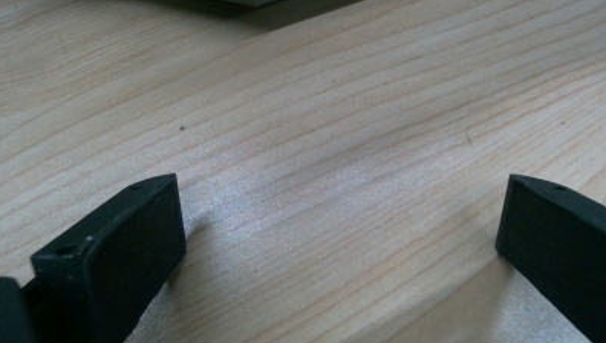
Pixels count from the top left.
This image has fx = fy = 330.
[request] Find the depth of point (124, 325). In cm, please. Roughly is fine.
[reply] 7 cm
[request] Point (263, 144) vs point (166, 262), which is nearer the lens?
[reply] point (166, 262)
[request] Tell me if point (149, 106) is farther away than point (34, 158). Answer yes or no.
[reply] yes
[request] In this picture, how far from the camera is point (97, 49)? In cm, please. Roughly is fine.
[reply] 14 cm
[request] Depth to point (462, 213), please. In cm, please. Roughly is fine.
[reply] 11 cm
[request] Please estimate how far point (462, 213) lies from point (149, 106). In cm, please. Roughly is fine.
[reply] 12 cm
